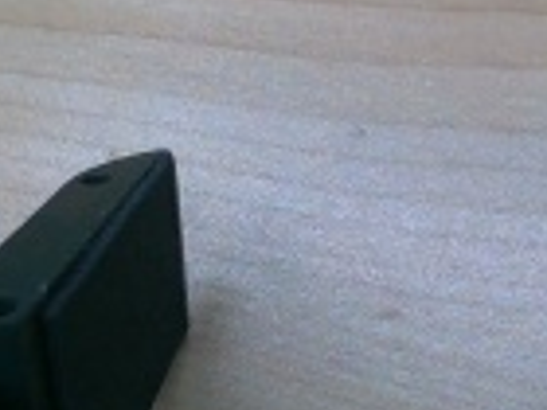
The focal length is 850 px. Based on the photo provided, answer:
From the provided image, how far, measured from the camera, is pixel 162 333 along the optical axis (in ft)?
0.30

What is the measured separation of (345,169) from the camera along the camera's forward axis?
0.11 meters

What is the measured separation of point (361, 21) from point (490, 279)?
44 millimetres

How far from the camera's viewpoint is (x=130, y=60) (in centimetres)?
12.5

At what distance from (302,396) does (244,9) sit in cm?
5.8

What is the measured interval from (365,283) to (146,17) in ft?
0.17

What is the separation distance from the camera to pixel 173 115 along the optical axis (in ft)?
0.39

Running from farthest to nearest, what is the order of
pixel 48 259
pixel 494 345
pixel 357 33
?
pixel 357 33, pixel 494 345, pixel 48 259

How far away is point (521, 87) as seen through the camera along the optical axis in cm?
11.5

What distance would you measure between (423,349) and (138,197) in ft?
0.13

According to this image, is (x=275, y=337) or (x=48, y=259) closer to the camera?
(x=48, y=259)

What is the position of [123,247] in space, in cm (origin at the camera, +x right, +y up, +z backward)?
(-1.2, -0.4, -7.6)

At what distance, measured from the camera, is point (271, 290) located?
0.11 m

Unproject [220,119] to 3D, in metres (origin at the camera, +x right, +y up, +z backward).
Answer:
(-0.007, 0.012, -0.119)

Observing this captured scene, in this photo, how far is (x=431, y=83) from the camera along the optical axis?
4.60 inches

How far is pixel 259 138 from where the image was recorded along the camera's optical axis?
0.382ft

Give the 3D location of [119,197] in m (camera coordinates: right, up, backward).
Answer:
(-0.013, 0.001, -0.079)

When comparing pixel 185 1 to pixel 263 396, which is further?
pixel 185 1

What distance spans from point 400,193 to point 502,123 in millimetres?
18

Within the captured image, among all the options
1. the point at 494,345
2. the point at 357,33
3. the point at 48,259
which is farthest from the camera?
the point at 357,33

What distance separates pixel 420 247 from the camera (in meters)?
0.11

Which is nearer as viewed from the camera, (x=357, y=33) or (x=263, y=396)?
(x=263, y=396)
